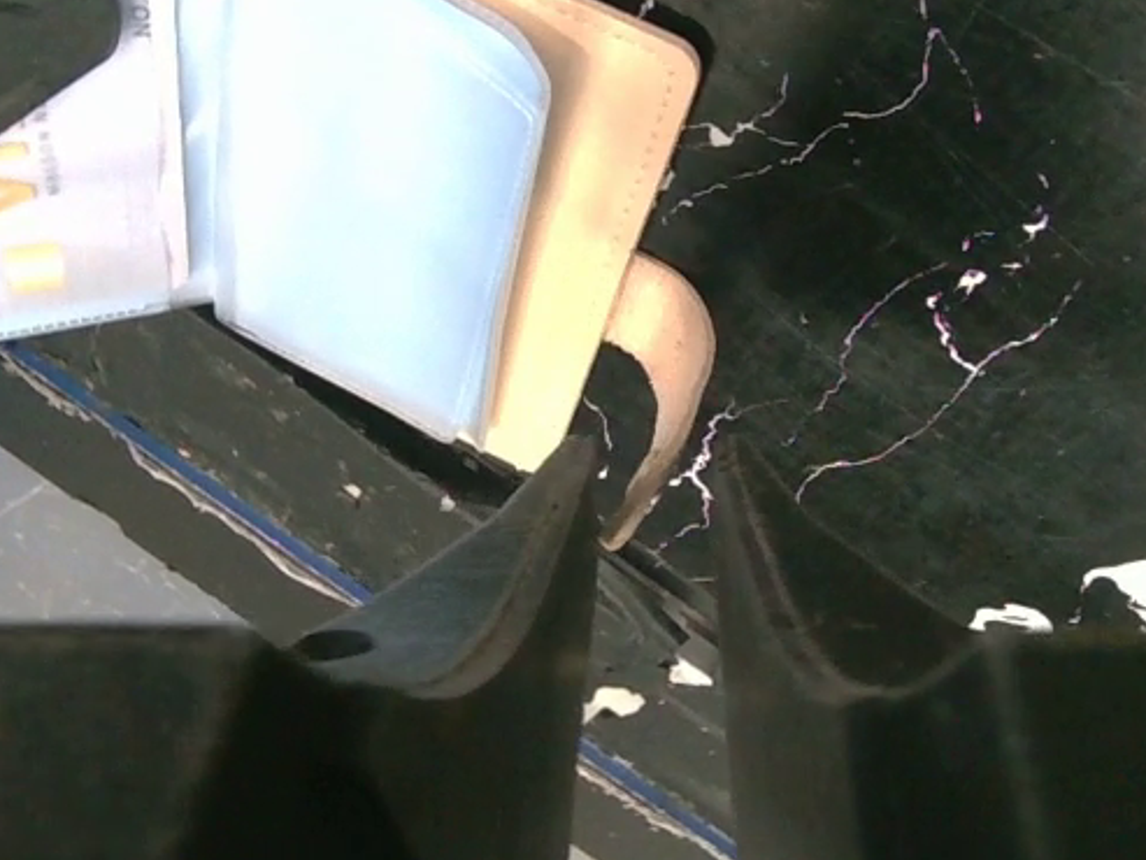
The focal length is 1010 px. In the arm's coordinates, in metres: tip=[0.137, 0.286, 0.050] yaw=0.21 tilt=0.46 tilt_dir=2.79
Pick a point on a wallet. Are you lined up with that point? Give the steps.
Wallet: at (493, 233)
Where the gripper would land: (731, 318)
Offset right in the picture ≈ -0.037 m
Offset up in the picture ≈ 0.017 m
Picture right, in the arm's axes = (cos(yaw), sin(yaw)) = (cos(0.21), sin(0.21)) = (0.978, 0.208)
Picture up, in the arm's axes = (-sin(yaw), cos(yaw)) = (-0.208, 0.978)
Move = offset right × picture right + offset up × picture up = -0.037 × (0.978, 0.208) + 0.017 × (-0.208, 0.978) = (-0.040, 0.009) m
Goal = tip + move = (0.137, 0.286) + (-0.040, 0.009) = (0.097, 0.295) m
Length of the move = √((-0.040)² + 0.009²) = 0.041 m
Lined up (within 0.02 m)? 0.041 ≥ 0.02, so no
